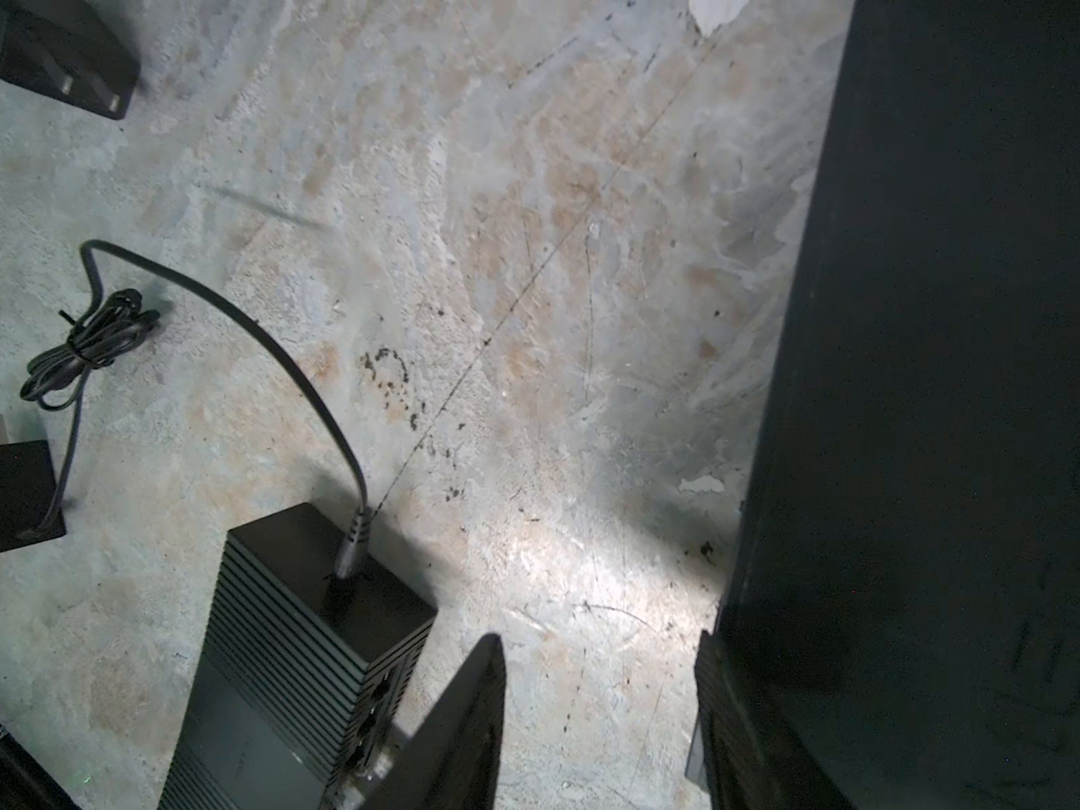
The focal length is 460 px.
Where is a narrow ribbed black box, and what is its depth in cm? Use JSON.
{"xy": [309, 656], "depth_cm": 13.8}
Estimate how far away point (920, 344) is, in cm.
8.6
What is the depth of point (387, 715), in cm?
15.7
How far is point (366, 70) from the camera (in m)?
0.147
